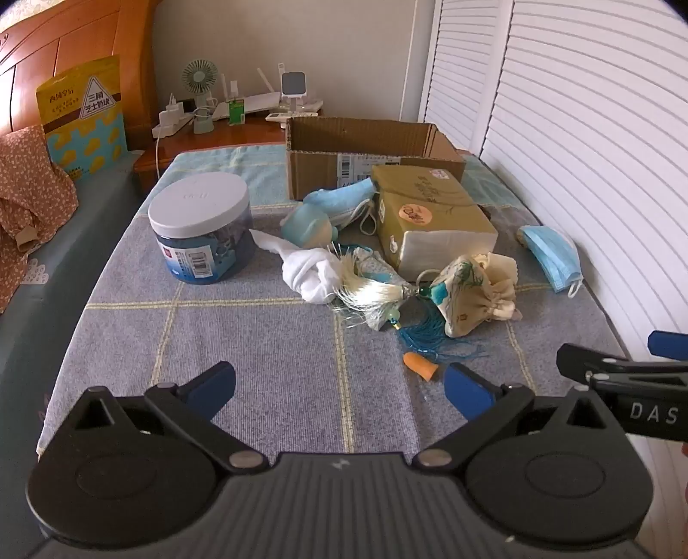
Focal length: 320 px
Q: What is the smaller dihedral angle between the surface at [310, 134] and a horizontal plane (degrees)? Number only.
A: 85
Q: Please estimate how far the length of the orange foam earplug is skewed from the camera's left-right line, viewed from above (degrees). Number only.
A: 39
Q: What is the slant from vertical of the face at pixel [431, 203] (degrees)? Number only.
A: 89
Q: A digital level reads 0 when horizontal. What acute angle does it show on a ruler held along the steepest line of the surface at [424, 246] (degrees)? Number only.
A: 86
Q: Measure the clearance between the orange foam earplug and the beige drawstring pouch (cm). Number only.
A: 2.8
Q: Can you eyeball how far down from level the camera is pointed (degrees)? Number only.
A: 45
